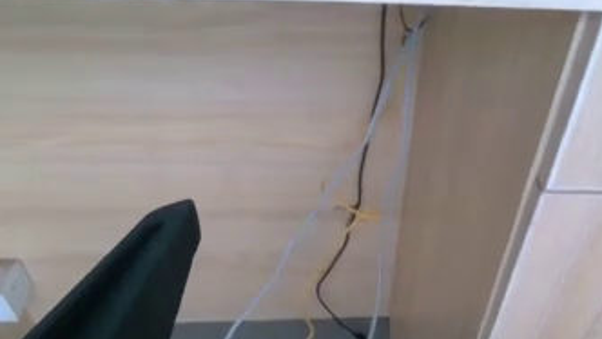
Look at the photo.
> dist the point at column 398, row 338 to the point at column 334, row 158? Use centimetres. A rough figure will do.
approximately 36 centimetres
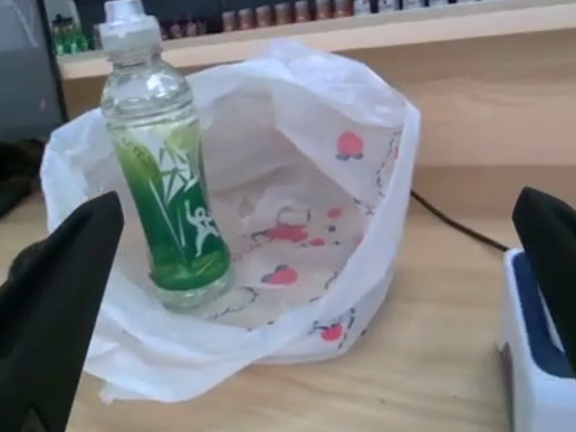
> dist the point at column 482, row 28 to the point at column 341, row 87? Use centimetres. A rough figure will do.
approximately 14 centimetres
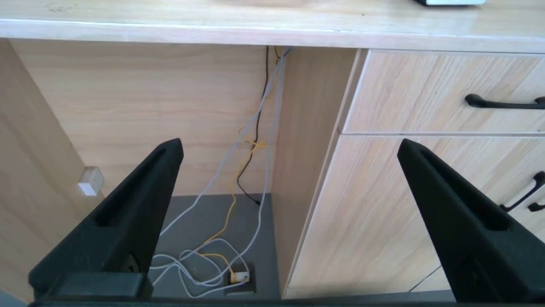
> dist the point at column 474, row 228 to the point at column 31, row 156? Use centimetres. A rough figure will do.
approximately 103 centimetres
